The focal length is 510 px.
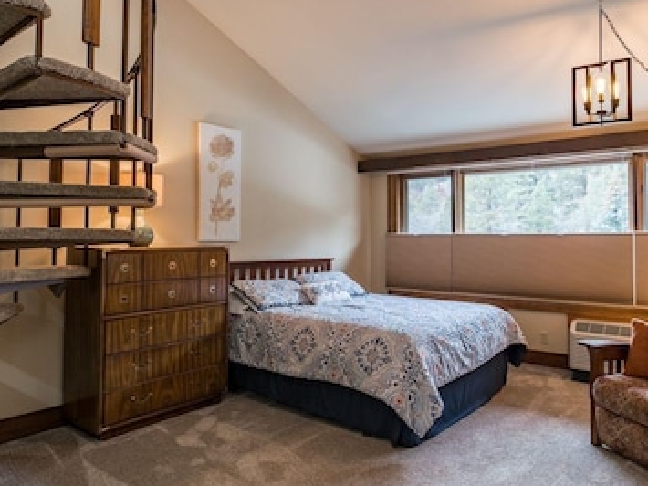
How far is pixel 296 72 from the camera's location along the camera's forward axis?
5.02m

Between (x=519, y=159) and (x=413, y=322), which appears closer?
(x=413, y=322)

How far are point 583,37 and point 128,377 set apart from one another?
3967 mm

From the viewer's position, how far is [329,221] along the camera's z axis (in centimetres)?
582

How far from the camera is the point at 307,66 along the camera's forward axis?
4.89m

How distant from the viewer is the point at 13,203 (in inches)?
105

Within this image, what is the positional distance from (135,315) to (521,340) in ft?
9.85

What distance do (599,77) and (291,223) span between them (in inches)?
125

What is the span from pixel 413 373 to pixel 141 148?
192 cm

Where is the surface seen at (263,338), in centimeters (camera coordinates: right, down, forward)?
(-45, 74, 387)

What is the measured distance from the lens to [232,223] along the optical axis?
472 cm

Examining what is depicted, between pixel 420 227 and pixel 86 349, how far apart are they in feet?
12.9

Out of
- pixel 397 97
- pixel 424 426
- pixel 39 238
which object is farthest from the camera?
pixel 397 97

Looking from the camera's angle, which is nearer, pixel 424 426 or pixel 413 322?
pixel 424 426

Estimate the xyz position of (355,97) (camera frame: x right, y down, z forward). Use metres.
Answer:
(0.33, -1.43, 5.18)

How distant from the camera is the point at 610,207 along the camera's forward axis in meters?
4.68

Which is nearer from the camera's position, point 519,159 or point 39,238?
point 39,238

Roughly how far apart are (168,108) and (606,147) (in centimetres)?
380

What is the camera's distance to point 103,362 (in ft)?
10.7

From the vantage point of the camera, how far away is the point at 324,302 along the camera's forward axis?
442cm

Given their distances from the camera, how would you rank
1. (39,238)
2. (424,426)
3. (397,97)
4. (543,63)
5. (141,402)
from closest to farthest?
(39,238)
(424,426)
(141,402)
(543,63)
(397,97)

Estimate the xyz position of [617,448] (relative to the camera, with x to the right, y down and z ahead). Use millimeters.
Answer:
(1704, 1190, 2749)

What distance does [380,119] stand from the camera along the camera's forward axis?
215 inches
